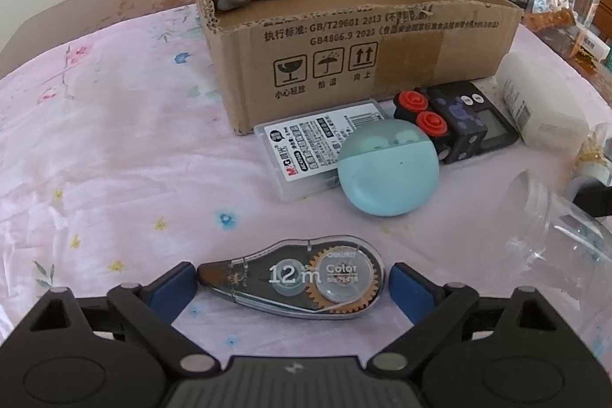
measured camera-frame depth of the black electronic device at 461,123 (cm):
18
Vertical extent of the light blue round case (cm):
3
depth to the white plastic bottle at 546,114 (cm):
18
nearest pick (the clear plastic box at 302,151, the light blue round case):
light blue round case
